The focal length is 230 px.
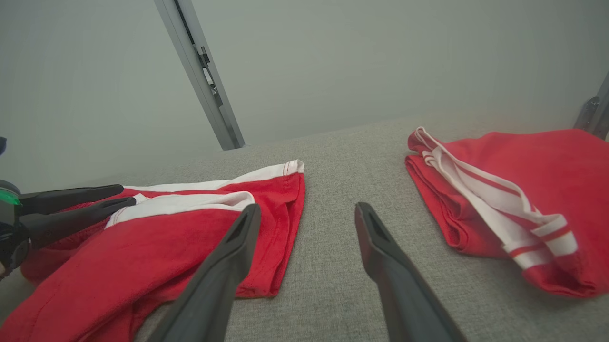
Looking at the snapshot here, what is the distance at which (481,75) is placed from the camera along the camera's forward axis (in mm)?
540

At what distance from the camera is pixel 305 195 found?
9.13 inches

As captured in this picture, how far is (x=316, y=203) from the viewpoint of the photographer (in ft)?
0.72

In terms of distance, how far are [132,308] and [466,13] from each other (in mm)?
711

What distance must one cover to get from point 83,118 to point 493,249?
89.0 centimetres

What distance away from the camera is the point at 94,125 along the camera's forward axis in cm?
63.0

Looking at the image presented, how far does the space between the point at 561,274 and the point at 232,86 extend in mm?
640

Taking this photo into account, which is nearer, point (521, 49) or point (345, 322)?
point (345, 322)

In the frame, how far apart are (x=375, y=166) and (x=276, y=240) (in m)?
0.14

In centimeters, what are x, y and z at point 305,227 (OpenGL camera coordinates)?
(0.1, -3.2, -19.8)

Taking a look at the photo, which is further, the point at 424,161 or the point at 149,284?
the point at 424,161

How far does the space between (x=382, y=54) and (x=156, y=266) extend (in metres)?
0.59

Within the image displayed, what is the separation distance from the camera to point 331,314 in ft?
0.47

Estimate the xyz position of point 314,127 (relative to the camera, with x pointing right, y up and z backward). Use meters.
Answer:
(0.028, 0.173, -0.641)

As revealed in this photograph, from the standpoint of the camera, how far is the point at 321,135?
357mm

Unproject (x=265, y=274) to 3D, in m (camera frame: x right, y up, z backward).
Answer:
(-0.026, -0.058, -0.159)

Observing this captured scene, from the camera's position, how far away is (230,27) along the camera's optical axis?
1.664 ft

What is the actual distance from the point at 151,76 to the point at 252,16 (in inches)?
11.23

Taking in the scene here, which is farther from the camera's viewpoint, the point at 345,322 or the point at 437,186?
the point at 437,186

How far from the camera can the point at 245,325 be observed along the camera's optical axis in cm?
14.5

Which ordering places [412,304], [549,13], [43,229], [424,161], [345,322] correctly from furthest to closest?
1. [549,13]
2. [424,161]
3. [43,229]
4. [345,322]
5. [412,304]

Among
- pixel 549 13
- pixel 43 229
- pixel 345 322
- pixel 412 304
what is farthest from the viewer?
pixel 549 13

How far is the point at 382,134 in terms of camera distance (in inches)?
12.76
